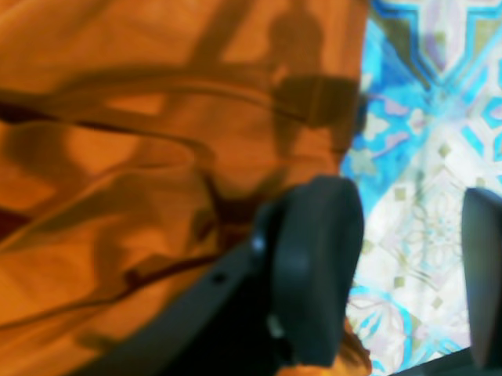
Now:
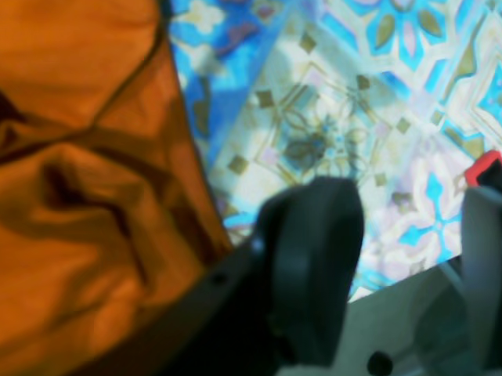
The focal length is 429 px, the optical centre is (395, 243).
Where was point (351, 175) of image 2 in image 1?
[451, 259]
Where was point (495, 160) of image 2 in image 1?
out of view
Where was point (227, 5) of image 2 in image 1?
[390, 118]
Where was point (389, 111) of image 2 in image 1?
hidden
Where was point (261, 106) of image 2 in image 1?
[396, 199]
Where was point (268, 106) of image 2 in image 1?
[400, 200]
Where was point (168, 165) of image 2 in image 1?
hidden
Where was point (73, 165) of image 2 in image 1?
hidden
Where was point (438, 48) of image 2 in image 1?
out of view
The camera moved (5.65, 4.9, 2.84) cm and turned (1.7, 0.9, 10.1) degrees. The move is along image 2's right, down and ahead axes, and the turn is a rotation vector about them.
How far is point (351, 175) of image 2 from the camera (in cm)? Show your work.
In image 1: (451, 259)
Lens distortion: small
Corrected for the turn = (451, 259) rotated by (-1.7, -0.9, -10.1) degrees = (447, 262)
Shift in x = 447 - 351 = 96 px
Pixels from centre = 447 - 395 = 52 px
Depth = (focal length × move right - pixels from centre × move ahead) / shift = (429 × 5.65 - 52 × 2.84) / 96 = (2423.85 - 147.68) / 96 = 2276.17 / 96 = 23.7 cm
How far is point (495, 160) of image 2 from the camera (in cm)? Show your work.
In image 1: out of view, so can't triangulate
Depth ≈ 27.7 cm
